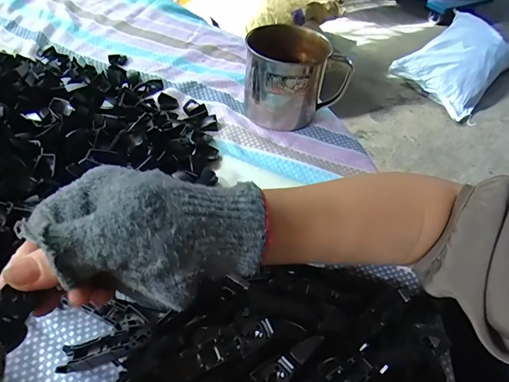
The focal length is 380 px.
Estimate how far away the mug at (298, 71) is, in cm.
43.5
